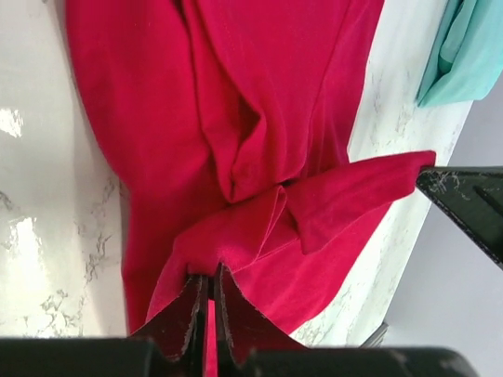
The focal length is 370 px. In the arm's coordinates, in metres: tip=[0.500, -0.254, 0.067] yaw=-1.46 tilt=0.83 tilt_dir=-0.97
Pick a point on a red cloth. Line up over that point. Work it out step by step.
Red cloth: at (221, 102)
Going straight down, the gripper lands at: (150, 232)
Error right in the image ~ 0.045 m
Error up in the image ~ 0.054 m
Image right, in the arm's axes = (cos(yaw), sin(yaw)) = (cos(-1.46), sin(-1.46)) = (0.111, -0.994)
Image up, in the arm's axes = (-sin(yaw), cos(yaw)) = (0.994, 0.111)
Move = error right * image right + error up * image up = 0.045 * (0.111, -0.994) + 0.054 * (0.994, 0.111) = (0.059, -0.039) m
Goal = tip + move = (0.500, -0.254) + (0.059, -0.039) = (0.559, -0.293) m
Length of the move = sqrt(0.059**2 + (-0.039)**2) = 0.071 m
Lined up before the move (within 0.02 m)? 0.071 >= 0.02, so no
